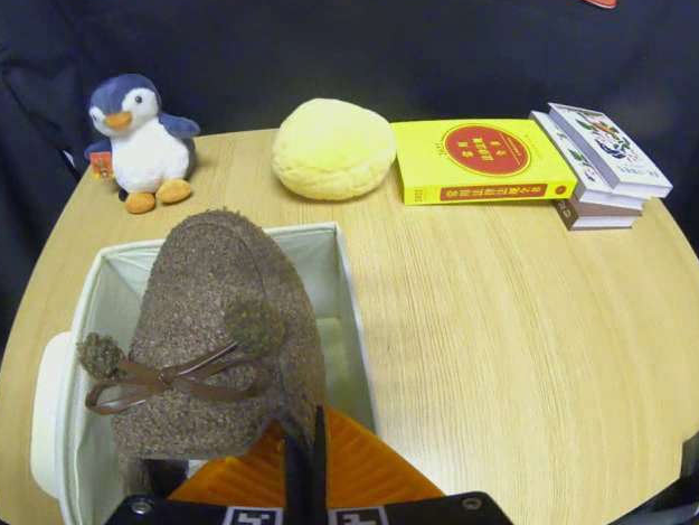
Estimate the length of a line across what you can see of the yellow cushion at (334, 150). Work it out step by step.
Actual size ≈ 15.8 cm
Edges: (272, 150), (395, 150)
Size in pixels = 395 − 272 = 123 px
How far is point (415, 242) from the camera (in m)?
0.45
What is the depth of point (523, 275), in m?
0.41
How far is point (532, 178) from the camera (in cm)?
42.8
